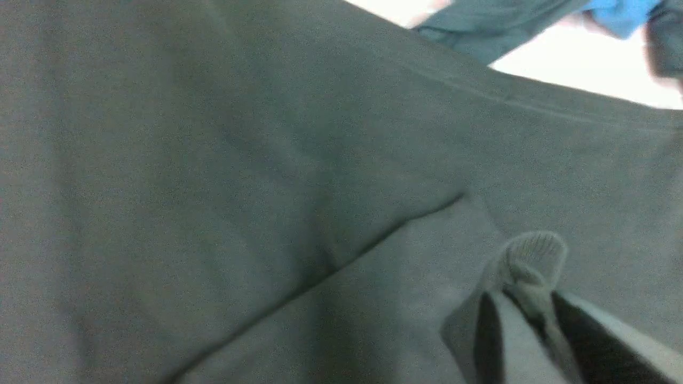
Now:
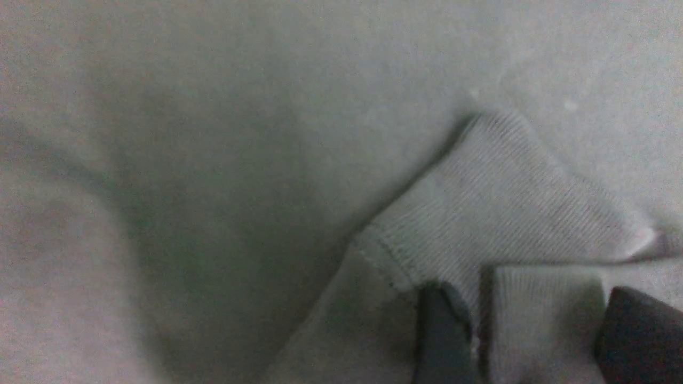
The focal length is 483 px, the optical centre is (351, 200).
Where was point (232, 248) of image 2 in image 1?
[359, 212]
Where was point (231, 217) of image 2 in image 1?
[362, 201]
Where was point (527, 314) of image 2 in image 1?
[468, 277]
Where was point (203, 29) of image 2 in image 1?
[372, 127]
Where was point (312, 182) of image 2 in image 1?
[397, 199]
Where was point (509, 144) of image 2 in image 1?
[481, 211]
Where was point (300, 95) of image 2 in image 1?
[402, 164]
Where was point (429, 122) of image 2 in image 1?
[451, 192]
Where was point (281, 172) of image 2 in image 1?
[386, 191]
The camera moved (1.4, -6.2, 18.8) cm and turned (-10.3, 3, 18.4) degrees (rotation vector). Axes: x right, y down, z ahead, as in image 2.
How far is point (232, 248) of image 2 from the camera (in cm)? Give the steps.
In image 1: (359, 212)
Lens distortion: small
Without the rotation = (359, 212) rotated by (10.3, -3, -18.4) degrees = (323, 127)
Shift in y = 127 - 248 = -121 px
Pixels from centre = 127 - 200 = -73 px
Depth = (focal length · move down - pixels from centre · move ahead) / shift = (483 · (-6.2) - (-73) · 18.8) / (-121) = (-2994.6 - (-1372.4)) / (-121) = -1622.2 / (-121) = 13.4 cm
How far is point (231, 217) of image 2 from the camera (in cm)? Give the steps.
In image 1: (362, 201)
Lens distortion: small
Without the rotation = (362, 201) rotated by (10.3, -3, -18.4) degrees = (323, 115)
Shift in y = 115 - 217 = -102 px
Pixels from centre = 115 - 200 = -85 px
Depth = (focal length · move down - pixels from centre · move ahead) / shift = (483 · (-6.2) - (-85) · 18.8) / (-102) = (-2994.6 - (-1598)) / (-102) = -1396.6 / (-102) = 13.7 cm
